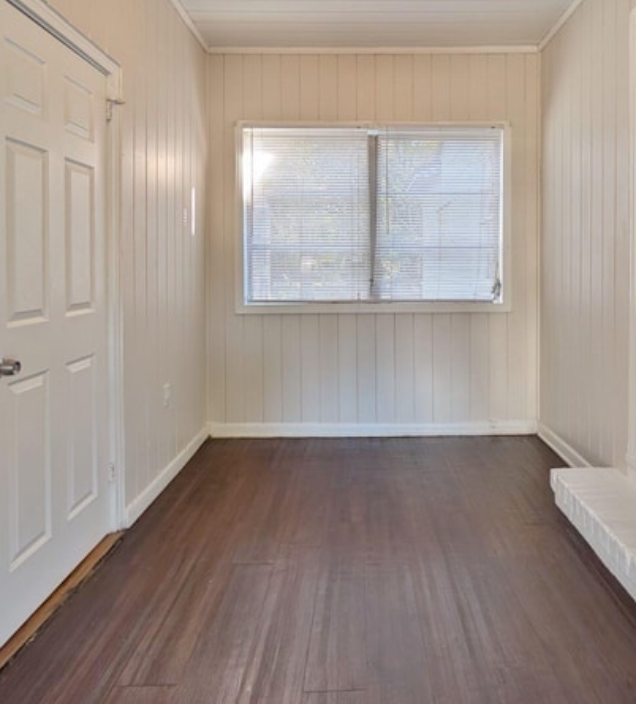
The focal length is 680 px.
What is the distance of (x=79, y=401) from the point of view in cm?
275

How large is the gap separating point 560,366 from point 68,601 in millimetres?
3184

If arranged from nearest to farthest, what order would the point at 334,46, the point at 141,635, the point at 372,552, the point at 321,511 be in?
the point at 141,635
the point at 372,552
the point at 321,511
the point at 334,46

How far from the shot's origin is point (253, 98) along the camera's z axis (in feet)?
16.3

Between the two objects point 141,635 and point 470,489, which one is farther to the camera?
point 470,489

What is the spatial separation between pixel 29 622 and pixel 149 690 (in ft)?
2.04

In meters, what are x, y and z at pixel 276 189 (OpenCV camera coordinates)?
(-0.29, -1.15, 4.97)

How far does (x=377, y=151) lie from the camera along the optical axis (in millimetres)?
4890

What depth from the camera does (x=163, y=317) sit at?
3877 millimetres

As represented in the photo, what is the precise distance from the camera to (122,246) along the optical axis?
3.17m

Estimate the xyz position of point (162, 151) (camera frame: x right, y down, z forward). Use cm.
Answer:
(-84, -109, 387)

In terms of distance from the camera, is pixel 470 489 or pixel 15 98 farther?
pixel 470 489

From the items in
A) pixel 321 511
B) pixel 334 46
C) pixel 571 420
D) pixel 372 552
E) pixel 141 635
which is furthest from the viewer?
pixel 334 46

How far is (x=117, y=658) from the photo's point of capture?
2061mm

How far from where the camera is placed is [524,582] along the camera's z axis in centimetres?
246

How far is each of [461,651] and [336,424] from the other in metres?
3.04

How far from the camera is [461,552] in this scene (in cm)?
278

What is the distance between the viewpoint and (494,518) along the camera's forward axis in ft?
10.4

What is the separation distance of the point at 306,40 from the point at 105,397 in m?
2.99

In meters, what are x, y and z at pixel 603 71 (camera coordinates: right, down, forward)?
(1.49, -1.46, 3.52)

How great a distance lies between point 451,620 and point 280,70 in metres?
4.03

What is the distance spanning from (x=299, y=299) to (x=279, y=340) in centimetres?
33
